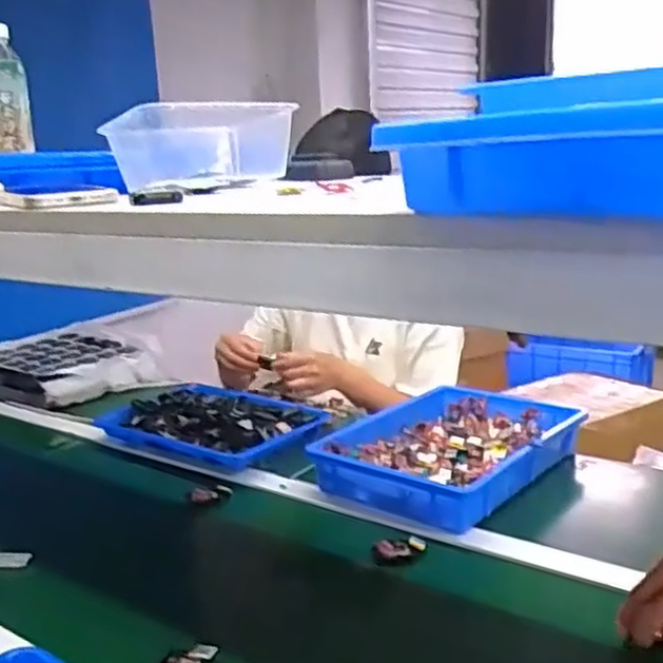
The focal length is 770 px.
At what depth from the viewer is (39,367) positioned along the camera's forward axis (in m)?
1.36

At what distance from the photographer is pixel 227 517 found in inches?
41.92

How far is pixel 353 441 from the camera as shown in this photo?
110.6 centimetres

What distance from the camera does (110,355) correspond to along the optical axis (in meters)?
1.44

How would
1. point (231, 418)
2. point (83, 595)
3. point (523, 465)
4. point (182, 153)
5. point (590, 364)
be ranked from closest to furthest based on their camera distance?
point (182, 153) < point (83, 595) < point (523, 465) < point (231, 418) < point (590, 364)

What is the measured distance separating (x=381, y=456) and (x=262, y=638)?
1.166 feet

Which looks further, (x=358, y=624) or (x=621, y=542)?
(x=358, y=624)

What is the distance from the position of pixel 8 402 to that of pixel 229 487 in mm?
539

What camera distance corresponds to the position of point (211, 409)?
1.18 m

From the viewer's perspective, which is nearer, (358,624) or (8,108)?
(8,108)

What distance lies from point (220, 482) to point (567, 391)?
6.053 feet

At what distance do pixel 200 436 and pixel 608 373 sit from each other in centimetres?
199.3

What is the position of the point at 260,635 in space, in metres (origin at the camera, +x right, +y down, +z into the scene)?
(-0.106, 0.456, 1.135)

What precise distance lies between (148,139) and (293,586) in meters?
0.77

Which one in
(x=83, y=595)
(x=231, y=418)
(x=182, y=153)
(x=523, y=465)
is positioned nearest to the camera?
(x=182, y=153)

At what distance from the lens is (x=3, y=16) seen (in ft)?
4.97

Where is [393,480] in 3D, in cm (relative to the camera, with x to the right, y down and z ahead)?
(7.6, 18.5, 95.7)

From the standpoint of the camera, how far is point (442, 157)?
1.166ft

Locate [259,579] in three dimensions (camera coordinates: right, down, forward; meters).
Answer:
(-0.107, 0.370, 1.130)

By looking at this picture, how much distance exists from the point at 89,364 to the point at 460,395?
67.0 centimetres

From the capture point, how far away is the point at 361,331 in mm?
1390

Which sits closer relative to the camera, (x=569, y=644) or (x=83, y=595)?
(x=83, y=595)

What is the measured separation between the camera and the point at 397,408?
1177 millimetres
